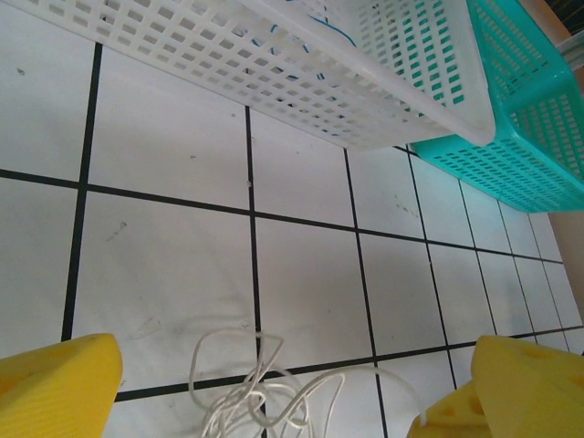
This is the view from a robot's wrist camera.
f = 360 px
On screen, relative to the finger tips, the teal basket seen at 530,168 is higher.
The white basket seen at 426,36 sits 31.4 cm from the camera.
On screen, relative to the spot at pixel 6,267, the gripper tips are lower.
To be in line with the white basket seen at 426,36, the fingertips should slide 11.7 cm right.
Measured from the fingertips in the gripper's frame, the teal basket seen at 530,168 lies 24.8 cm right, 4.4 cm down and 29.1 cm forward.
